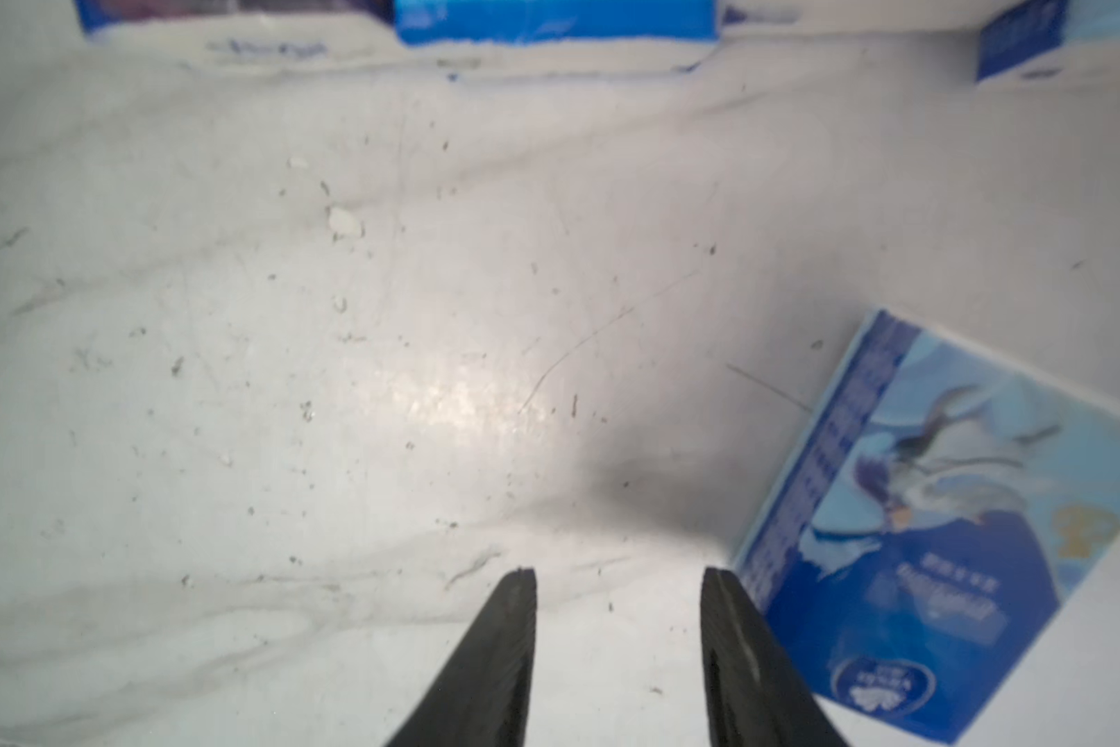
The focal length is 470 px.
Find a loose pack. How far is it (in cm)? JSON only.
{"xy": [943, 527], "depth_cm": 8.5}
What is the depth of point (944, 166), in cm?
9.8
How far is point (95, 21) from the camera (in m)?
0.075
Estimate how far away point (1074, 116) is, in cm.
9.4
